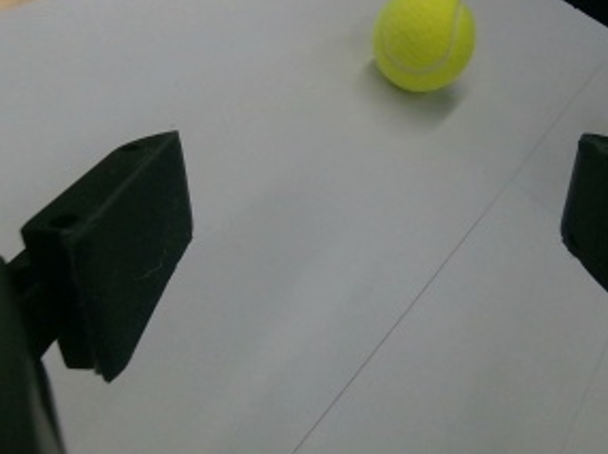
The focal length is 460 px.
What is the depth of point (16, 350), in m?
0.052
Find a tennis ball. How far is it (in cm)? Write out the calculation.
Pixel: (425, 37)
Opposite edges: (374, 38), (474, 38)
Size in pixels = 474 − 374 = 100 px
Actual size ≈ 6.2 cm
Distance = focal length × actual size / size in pixels = 460 × 6.2 / 100 = 28.5 cm
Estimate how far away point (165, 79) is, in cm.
28.1
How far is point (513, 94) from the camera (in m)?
0.349
